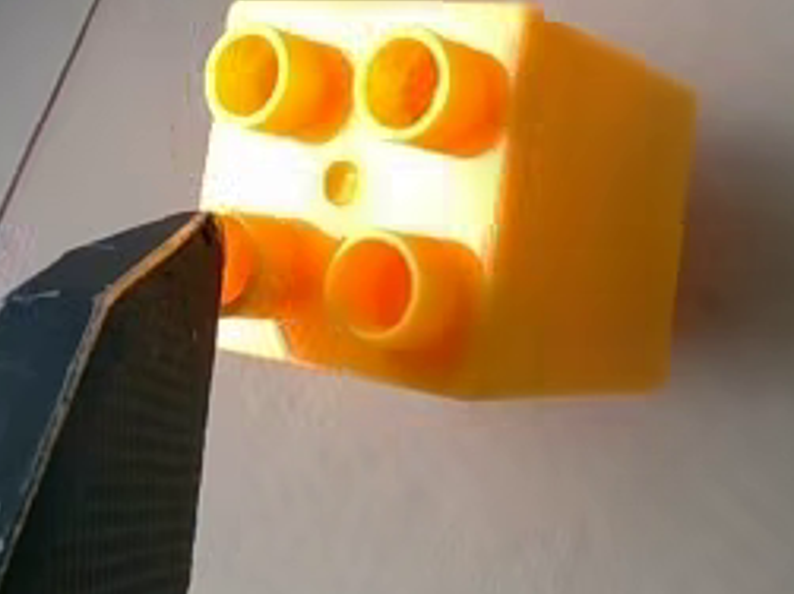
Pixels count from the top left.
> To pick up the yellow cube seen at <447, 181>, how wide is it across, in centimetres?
approximately 4.4 cm
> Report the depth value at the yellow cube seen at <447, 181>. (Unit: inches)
approximately 4.0 in
